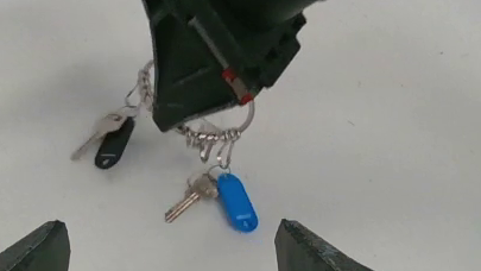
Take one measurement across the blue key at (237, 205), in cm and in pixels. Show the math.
True size ≈ 4.6 cm
Opposite edges: (223, 173), (248, 231)
Size in the image = √((248 − 223)² + (231 − 173)²) = 63 px
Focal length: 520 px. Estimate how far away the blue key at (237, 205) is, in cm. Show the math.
Distance from the camera = focal length × true size ÷ size in the image = 520 × 4.6 ÷ 63 = 38.0 cm
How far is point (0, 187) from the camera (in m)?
0.359
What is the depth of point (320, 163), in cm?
41.1
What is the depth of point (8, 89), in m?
0.408
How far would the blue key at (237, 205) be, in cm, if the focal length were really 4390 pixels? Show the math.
Distance from the camera = focal length × true size ÷ size in the image = 4390 × 4.6 ÷ 63 = 320.5 cm
